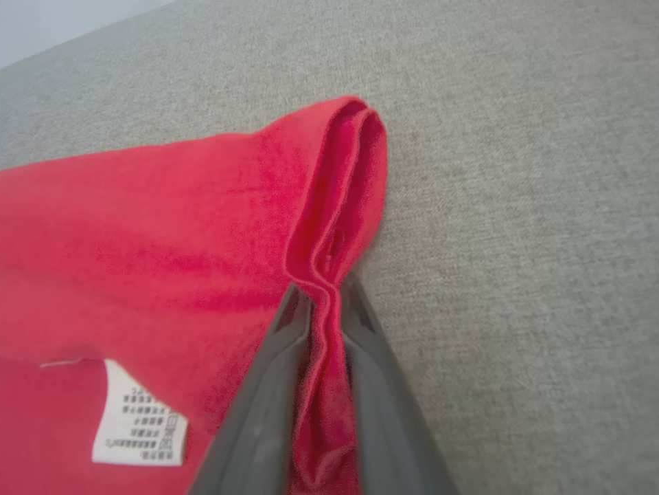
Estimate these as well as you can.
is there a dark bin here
no
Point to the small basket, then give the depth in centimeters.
no small basket visible
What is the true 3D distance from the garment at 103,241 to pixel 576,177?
16.3 centimetres
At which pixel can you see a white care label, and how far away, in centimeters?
138,423, 9.4 centimetres
